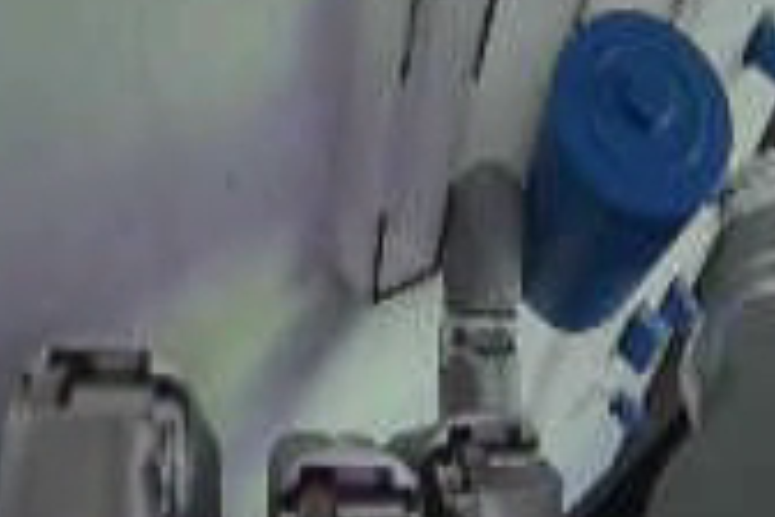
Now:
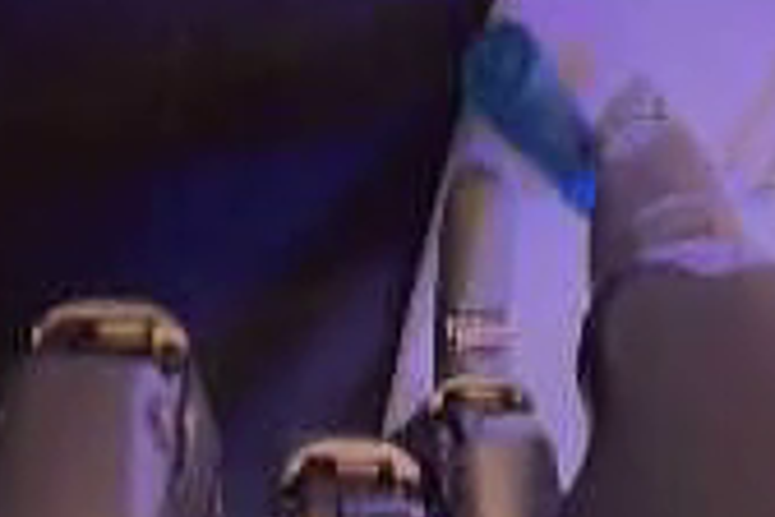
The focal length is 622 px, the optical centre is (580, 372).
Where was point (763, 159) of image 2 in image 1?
[359, 252]
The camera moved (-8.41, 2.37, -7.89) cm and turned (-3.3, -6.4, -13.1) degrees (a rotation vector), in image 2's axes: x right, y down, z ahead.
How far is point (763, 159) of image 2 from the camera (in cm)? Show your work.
Same point in image 1: (359, 252)
Lens distortion: too large to triangulate
Depth by eye ≈ 19.6 cm
